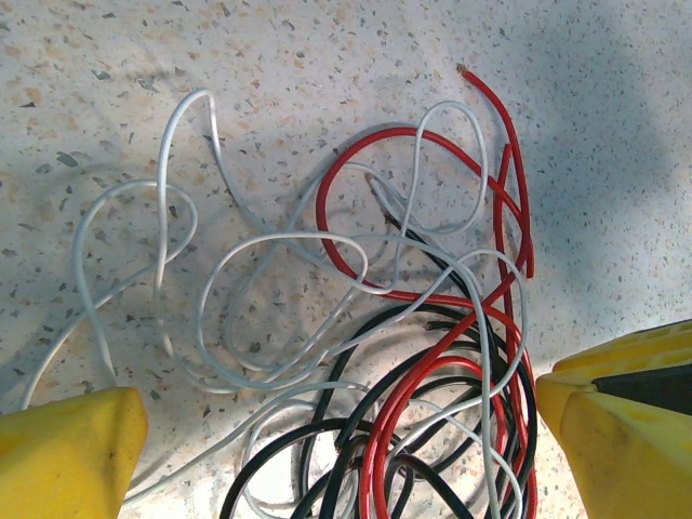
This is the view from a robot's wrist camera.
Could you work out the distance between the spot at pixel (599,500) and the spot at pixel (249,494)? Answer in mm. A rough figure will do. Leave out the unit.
95

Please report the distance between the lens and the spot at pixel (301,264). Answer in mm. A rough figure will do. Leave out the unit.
142

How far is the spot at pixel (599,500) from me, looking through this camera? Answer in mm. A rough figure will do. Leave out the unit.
80

